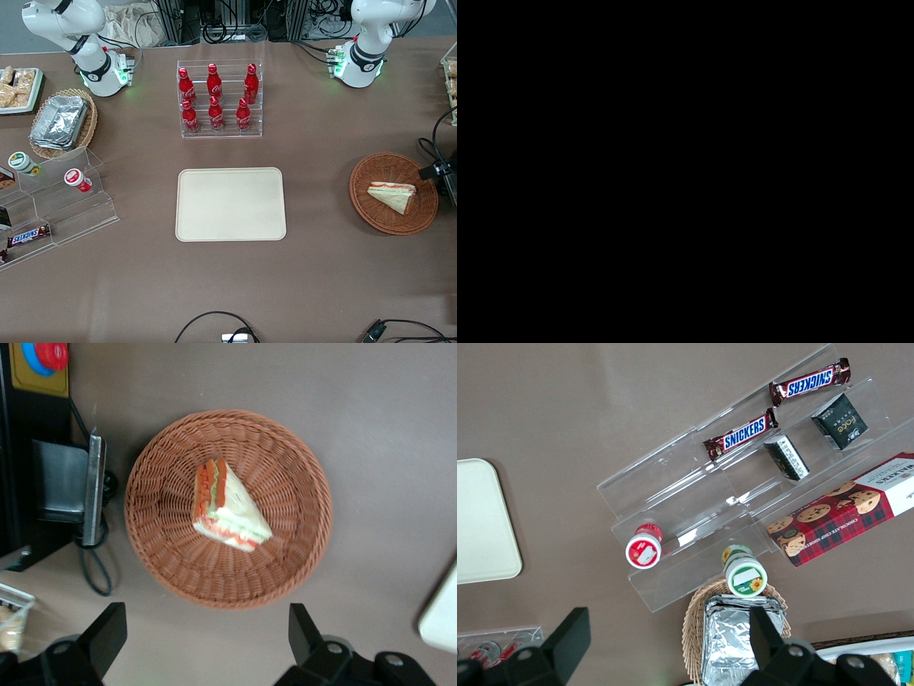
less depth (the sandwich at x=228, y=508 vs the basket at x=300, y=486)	sandwich
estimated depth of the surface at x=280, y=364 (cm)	37.4
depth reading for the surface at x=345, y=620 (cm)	48.4
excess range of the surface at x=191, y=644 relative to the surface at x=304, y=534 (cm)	11.6
